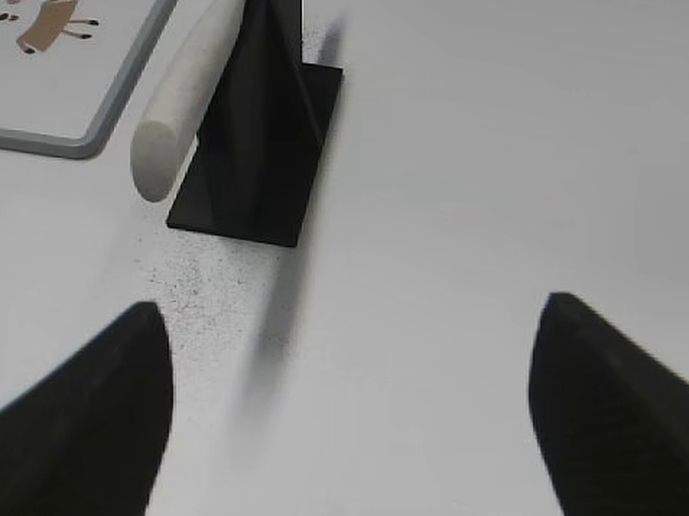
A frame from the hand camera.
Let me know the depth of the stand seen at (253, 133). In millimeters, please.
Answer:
387
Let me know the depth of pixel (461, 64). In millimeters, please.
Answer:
511
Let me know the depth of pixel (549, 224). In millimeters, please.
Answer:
433
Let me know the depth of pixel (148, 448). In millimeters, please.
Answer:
108
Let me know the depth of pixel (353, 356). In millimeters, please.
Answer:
381
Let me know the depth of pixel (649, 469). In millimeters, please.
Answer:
81
